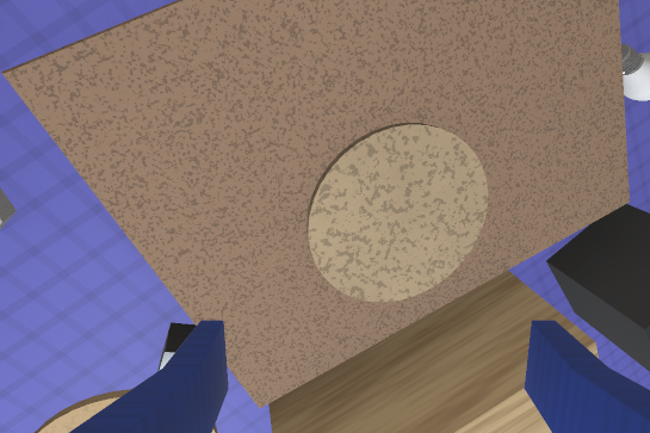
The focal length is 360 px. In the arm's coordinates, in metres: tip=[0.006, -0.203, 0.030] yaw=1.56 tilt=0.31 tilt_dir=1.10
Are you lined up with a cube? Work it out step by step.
Cube: pixel (645, 288)
Where the gripper would land: (323, 242)
Gap right in the picture ≈ 0.170 m
Gap up in the picture ≈ -0.042 m
Picture right, in the arm's axes = (cos(yaw), sin(yaw)) = (cos(1.56), sin(1.56)) = (0.011, 1.000)
Picture up, in the arm's axes = (-sin(yaw), cos(yaw)) = (-1.000, 0.011)
Move = gap right · picture right + gap up · picture up = 0.170 · (0.011, 1.000) + (-0.042) · (-1.000, 0.011) = (0.044, 0.170) m
New position = tip + move = (0.006, -0.203) + (0.044, 0.170) = (0.050, -0.033) m
Distance to move = √(0.044² + 0.170²) = 0.176 m
Lined up (within 0.02 m)? 0.176 ≥ 0.02, so no
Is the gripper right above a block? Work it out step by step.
Block: pixel (432, 384)
Where the gripper would land: (323, 242)
Gap right in the picture ≈ 0.045 m
Gap up in the picture ≈ -0.068 m
Picture right, in the arm's axes = (cos(yaw), sin(yaw)) = (cos(1.56), sin(1.56)) = (0.011, 1.000)
Picture up, in the arm's axes = (-sin(yaw), cos(yaw)) = (-1.000, 0.011)
Move = gap right · picture right + gap up · picture up = 0.045 · (0.011, 1.000) + (-0.068) · (-1.000, 0.011) = (0.068, 0.044) m
New position = tip + move = (0.006, -0.203) + (0.068, 0.044) = (0.074, -0.159) m
Distance to move = √(0.068² + 0.044²) = 0.081 m
Lined up (within 0.02 m)? 0.081 ≥ 0.02, so no
